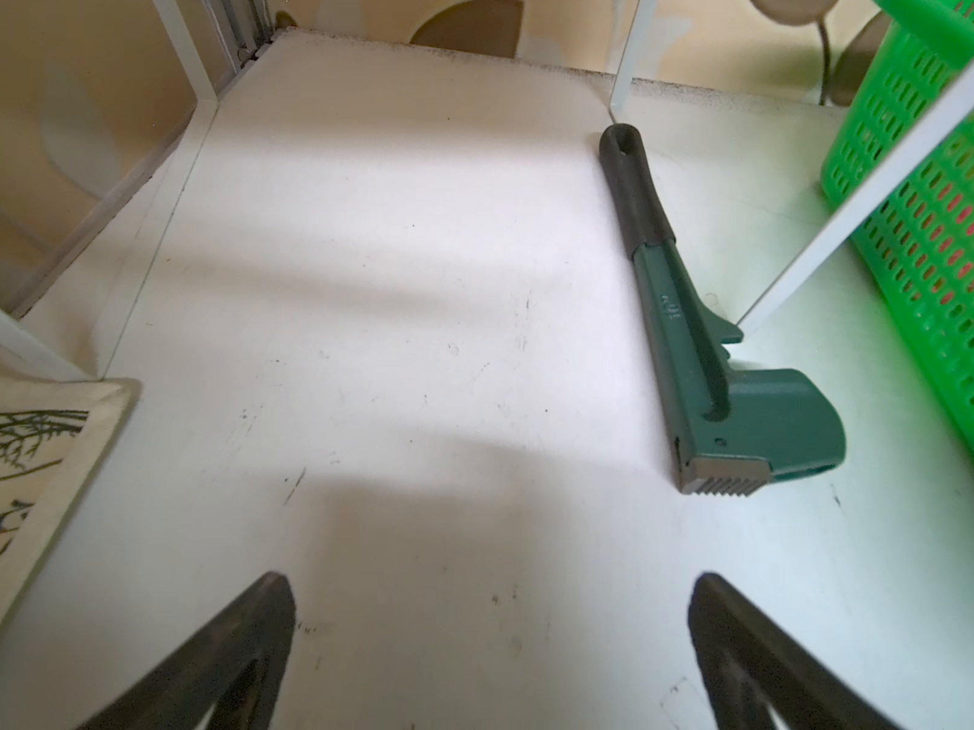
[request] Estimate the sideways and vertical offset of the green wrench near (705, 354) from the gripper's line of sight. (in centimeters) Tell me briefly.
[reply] Correction is 9.2 centimetres right and 1.4 centimetres up.
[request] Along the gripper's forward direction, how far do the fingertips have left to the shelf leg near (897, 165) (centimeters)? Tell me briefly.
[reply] About 7.1 centimetres.
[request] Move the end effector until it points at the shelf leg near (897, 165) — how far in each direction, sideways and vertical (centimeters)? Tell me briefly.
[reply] 12.3 centimetres right and 8.3 centimetres up, roughly.
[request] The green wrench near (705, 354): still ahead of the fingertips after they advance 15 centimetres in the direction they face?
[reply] no
